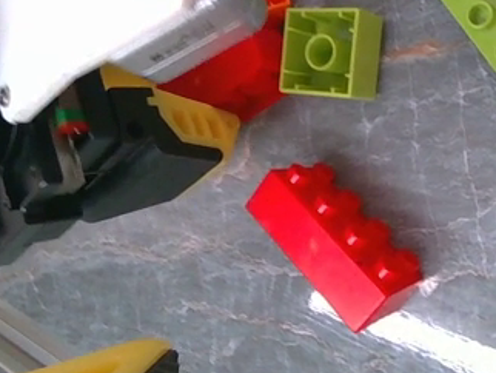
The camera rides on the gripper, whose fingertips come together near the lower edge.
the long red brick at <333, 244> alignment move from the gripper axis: left 0.001 metres / down 0.050 metres
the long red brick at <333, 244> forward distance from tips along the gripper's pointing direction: 0.102 metres
